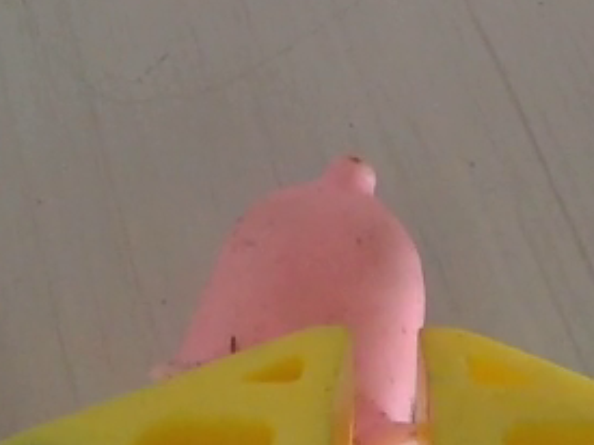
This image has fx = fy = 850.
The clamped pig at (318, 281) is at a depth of 10.5 centimetres.
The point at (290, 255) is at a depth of 10.7 centimetres.
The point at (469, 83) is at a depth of 14.4 centimetres.
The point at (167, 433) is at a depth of 7.4 centimetres.
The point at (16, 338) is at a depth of 12.6 centimetres.
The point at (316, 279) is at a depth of 10.5 centimetres.
